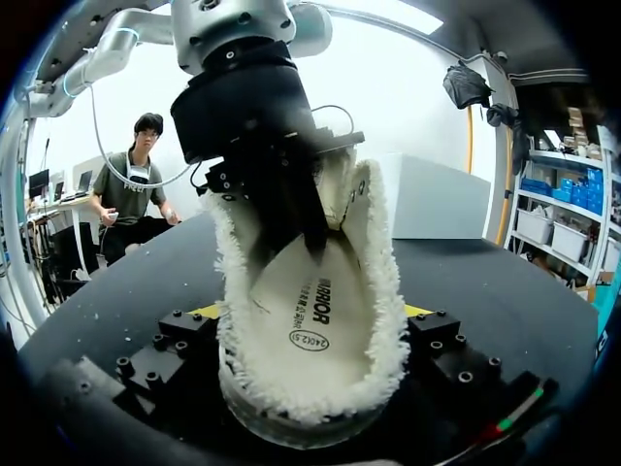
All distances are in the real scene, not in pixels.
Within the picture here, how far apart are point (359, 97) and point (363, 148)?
411 mm

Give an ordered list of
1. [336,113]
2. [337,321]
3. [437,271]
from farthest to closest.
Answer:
[336,113] → [437,271] → [337,321]

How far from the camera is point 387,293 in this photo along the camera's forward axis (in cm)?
7.6

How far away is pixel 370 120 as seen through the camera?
1331mm

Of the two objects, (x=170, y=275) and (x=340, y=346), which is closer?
(x=340, y=346)

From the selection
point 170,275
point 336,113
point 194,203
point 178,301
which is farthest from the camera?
point 194,203

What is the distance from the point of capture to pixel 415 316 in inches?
2.96

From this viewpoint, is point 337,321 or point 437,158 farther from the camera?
point 437,158

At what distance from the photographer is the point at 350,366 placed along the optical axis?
0.064m

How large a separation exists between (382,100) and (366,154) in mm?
475

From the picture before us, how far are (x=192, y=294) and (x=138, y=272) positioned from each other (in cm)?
8.1

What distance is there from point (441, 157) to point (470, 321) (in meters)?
1.695

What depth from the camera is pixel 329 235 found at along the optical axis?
17.9cm

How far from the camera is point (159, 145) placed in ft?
4.289

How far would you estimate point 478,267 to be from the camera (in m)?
0.216

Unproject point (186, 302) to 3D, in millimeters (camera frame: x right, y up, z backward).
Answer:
(-91, -52, -123)

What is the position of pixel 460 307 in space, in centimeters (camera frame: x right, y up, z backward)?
(13.1, -6.7, -13.5)

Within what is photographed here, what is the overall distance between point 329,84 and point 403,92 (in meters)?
0.586

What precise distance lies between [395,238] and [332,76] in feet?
4.939

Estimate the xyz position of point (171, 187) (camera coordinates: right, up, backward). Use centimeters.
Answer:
(-119.3, 37.1, -141.7)

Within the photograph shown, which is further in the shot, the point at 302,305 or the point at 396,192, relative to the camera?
the point at 396,192

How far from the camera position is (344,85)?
1254 millimetres

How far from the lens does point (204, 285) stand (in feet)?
0.486
